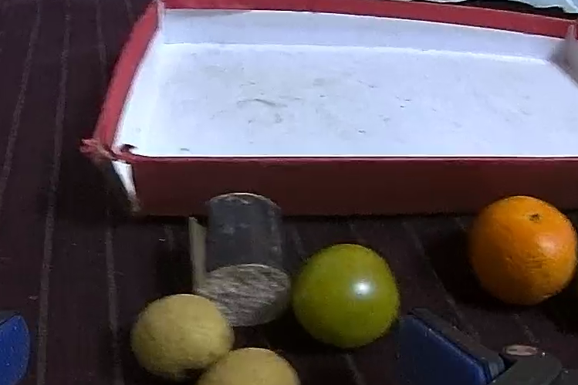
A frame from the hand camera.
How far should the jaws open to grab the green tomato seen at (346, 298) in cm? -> I'd estimate 3.4 centimeters.
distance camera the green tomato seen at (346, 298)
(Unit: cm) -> 17.0 centimeters or so.
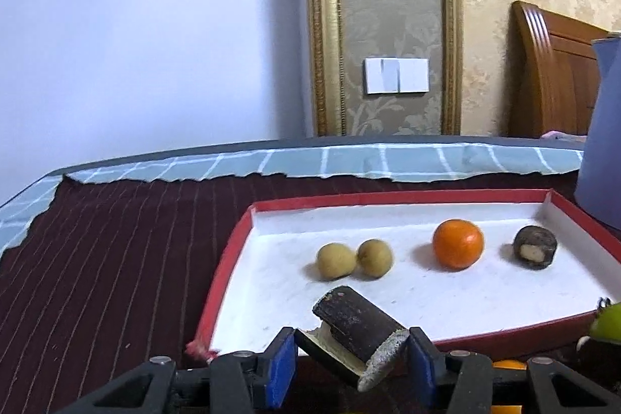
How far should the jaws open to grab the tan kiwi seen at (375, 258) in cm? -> I'd estimate 2.7 centimeters.
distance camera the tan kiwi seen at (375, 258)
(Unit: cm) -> 28.6 centimeters or so.
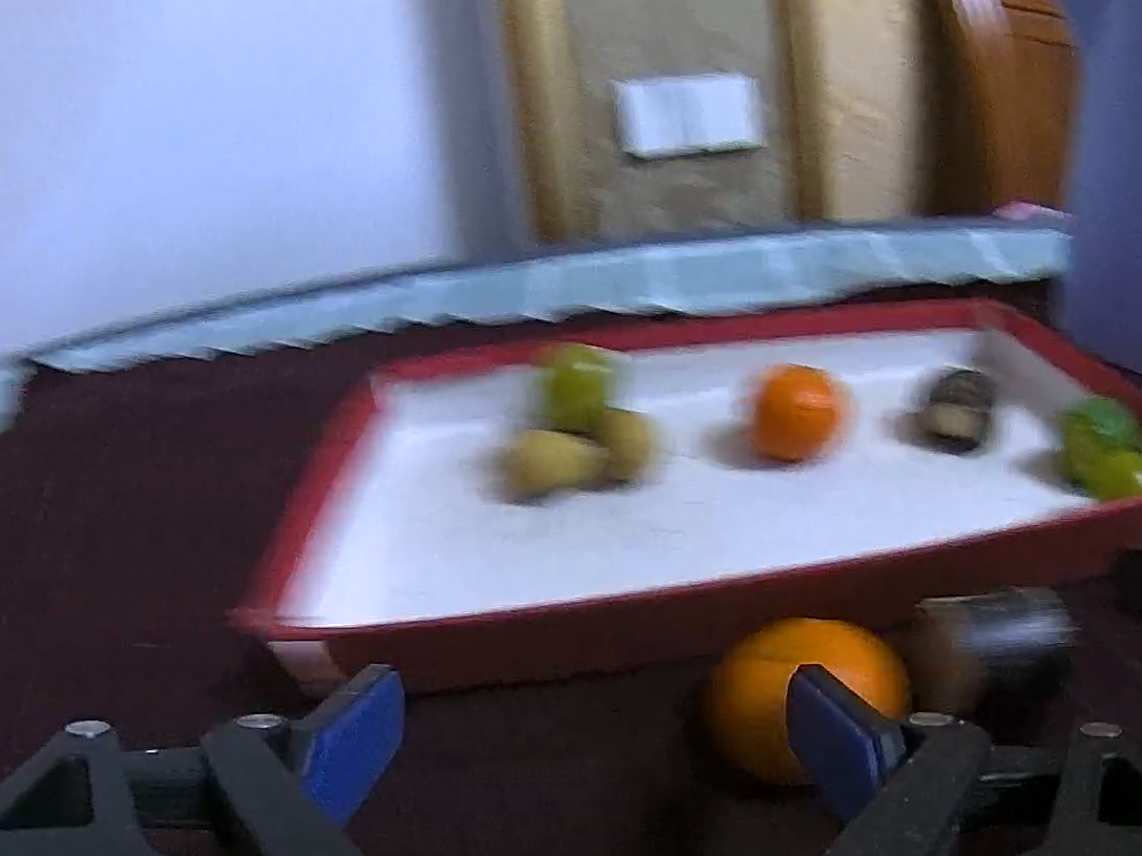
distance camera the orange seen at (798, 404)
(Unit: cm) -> 29.6 centimeters or so.
